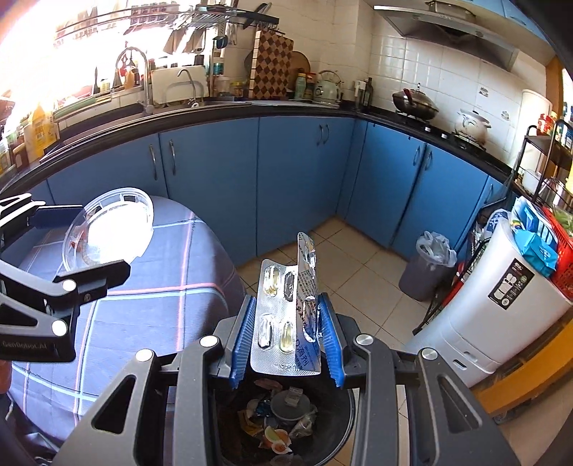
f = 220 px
- Now find how far the spot at (468, 247) is from the black bin at pixel (343, 422).
- 91 cm or so.
- Is the distance from the camera to the black bin at pixel (343, 422) smaller than the distance from the camera to the blister pack at pixel (286, 318)? Answer yes or no.
- No
- Need depth of the spot at (136, 227) from the camera.
- Depth: 14 cm.
- Of the two, the spot at (326, 79) and the spot at (204, 315), which is closest to the camera?
- The closer one is the spot at (204, 315).
- please estimate depth for the spot at (427, 267)
- Close to 92 cm.
- How long would a straight line from the spot at (326, 79) to the spot at (427, 267) be?
- It comes to 137 cm.
